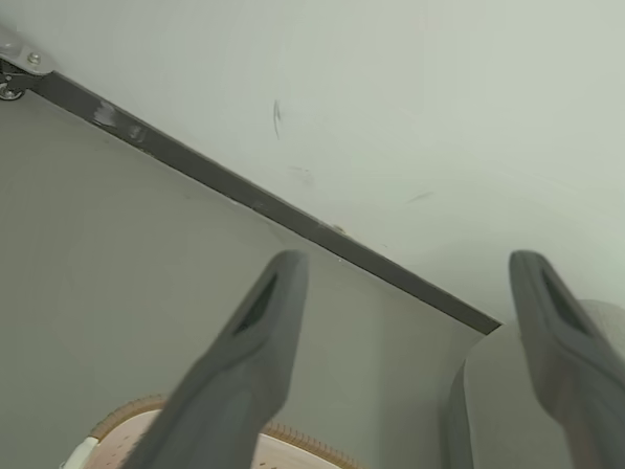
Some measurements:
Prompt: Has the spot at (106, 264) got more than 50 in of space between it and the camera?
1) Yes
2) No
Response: 2)

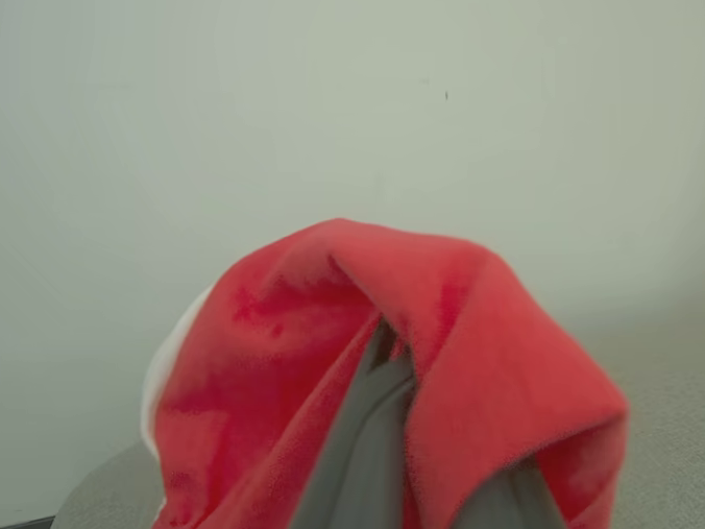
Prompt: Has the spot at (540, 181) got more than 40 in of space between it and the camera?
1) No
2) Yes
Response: 1)

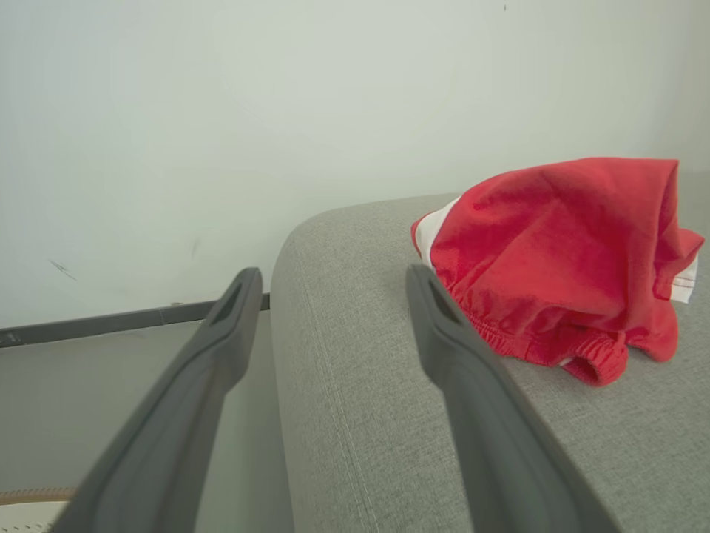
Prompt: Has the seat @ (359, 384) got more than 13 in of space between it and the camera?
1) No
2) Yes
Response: 1)

